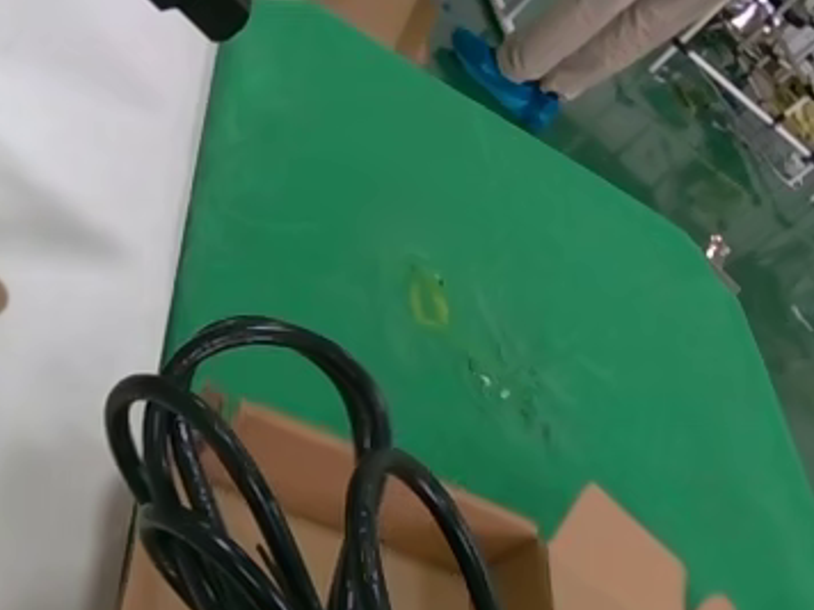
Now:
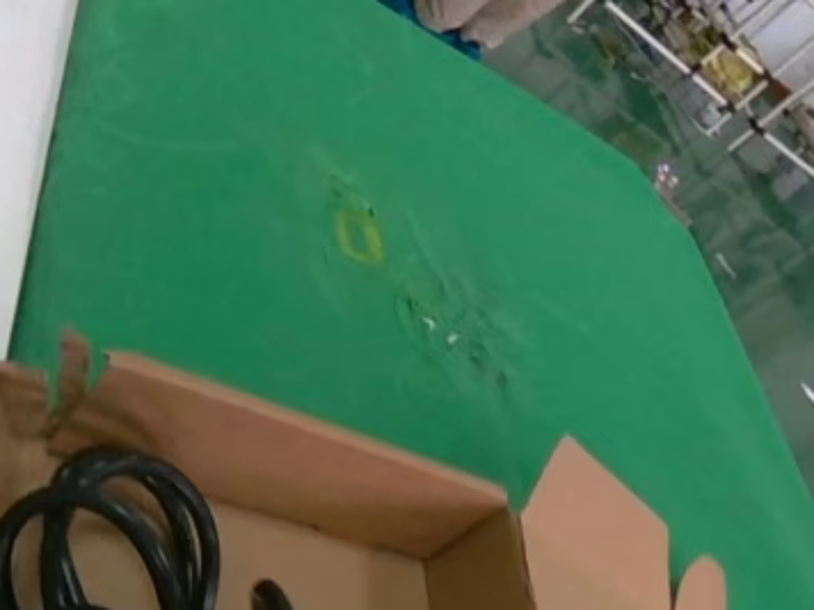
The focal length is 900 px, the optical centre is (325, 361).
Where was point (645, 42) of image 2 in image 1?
[728, 92]
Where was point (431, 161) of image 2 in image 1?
[496, 236]
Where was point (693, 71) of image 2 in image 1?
[776, 122]
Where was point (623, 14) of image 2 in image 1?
[706, 64]
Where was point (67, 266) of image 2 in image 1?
[198, 328]
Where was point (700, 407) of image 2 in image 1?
[732, 463]
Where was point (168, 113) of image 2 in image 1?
[277, 200]
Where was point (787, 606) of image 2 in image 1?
out of view
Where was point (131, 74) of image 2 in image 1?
[248, 167]
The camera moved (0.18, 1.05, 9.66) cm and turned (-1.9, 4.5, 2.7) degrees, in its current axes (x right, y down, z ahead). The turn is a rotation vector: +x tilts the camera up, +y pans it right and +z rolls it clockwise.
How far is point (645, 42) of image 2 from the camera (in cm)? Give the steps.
Same point in image 1: (728, 92)
Lens distortion: small
Without the rotation = (728, 92) rotated by (1.9, -4.5, -2.7) degrees = (636, 51)
Shift in x = 636 - 645 = -9 px, too small to triangulate
Depth: about 438.4 cm
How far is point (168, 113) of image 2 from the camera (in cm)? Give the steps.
Same point in image 1: (277, 200)
Lens distortion: small
Without the rotation = (277, 200) rotated by (1.9, -4.5, -2.7) degrees = (197, 172)
Shift in y = 172 - 113 = 59 px
Pixels from centre = 172 - 361 = -189 px
Depth = (focal length * move down - pixels from centre * move ahead) / shift = (900 * 1.05 - (-189) * 9.66) / 59 = (945 - (-1825.74)) / 59 = 2770.74 / 59 = 47.0 cm
